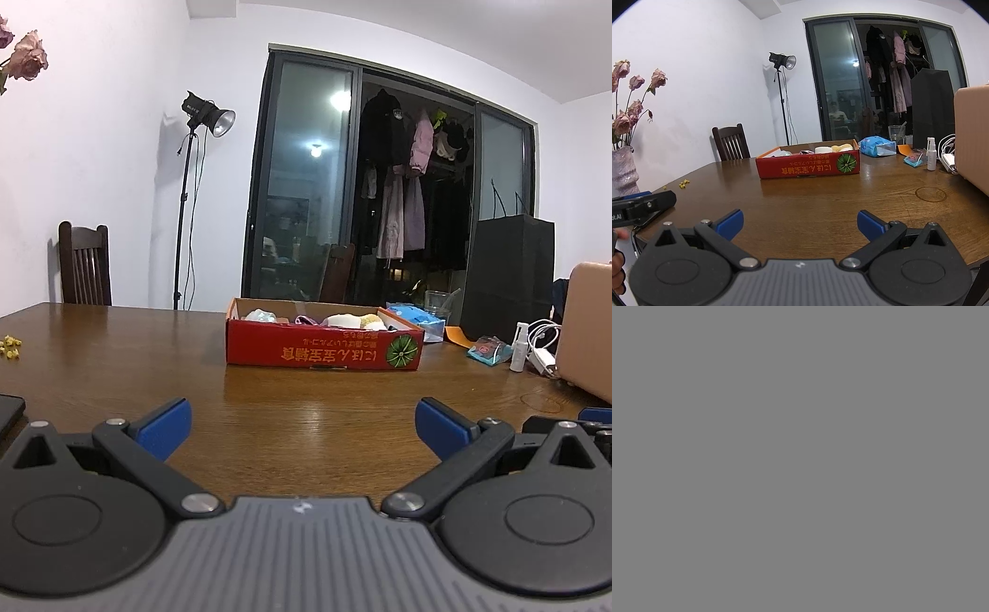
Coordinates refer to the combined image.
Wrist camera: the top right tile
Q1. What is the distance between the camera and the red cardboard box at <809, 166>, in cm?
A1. 51.8 centimeters

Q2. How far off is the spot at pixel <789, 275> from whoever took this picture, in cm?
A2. 5.0 centimeters

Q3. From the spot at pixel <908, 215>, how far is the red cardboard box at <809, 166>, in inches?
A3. 12.7 inches

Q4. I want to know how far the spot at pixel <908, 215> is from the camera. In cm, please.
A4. 25.5 centimeters

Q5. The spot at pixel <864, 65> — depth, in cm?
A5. 183.1 centimeters

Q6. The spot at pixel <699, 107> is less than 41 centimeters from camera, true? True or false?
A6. false

